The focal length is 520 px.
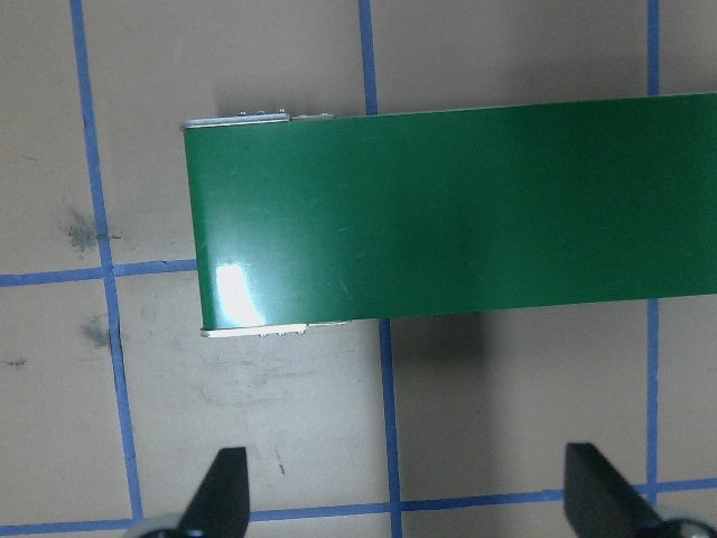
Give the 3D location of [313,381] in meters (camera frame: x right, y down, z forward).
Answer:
(-0.047, 0.105, 0.468)

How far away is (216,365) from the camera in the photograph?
46.6cm

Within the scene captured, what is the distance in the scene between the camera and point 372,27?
0.436 metres

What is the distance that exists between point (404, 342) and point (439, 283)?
0.095 m

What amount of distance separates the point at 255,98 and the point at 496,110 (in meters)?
0.202

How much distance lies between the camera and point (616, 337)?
0.466 m

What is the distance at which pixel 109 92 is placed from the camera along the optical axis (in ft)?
1.444

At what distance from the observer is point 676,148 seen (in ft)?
1.260

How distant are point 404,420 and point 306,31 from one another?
0.351m

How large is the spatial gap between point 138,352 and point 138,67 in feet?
0.811

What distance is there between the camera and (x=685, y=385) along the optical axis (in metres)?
0.472

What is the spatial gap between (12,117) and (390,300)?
1.180 feet

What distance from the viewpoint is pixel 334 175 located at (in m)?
0.382

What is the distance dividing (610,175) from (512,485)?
29.1 cm

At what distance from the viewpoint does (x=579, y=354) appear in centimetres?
46.8

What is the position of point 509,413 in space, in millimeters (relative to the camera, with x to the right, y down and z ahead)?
(132, 134, 473)

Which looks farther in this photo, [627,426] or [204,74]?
[627,426]

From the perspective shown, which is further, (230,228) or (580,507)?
(230,228)

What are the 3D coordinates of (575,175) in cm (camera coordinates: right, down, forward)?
(15.6, -6.7, 38.5)

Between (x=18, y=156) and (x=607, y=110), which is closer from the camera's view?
(x=607, y=110)

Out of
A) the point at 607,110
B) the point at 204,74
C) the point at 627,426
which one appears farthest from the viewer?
the point at 627,426

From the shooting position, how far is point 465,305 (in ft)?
1.287

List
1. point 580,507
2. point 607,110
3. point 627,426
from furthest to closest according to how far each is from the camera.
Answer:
1. point 627,426
2. point 607,110
3. point 580,507
